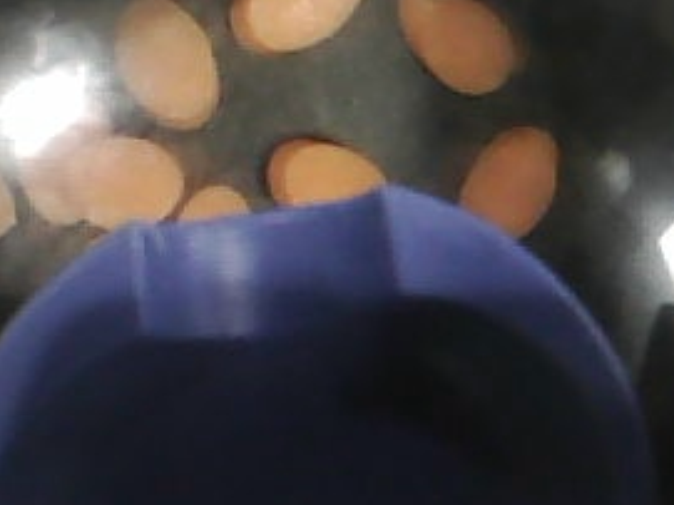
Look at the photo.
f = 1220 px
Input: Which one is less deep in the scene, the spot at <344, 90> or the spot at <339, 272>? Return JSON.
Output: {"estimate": "spot at <339, 272>"}
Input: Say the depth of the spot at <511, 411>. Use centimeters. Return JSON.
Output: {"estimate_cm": 9.5}
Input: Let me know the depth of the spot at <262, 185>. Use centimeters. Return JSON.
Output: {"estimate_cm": 23.0}
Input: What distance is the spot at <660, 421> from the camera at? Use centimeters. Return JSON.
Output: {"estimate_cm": 10.4}
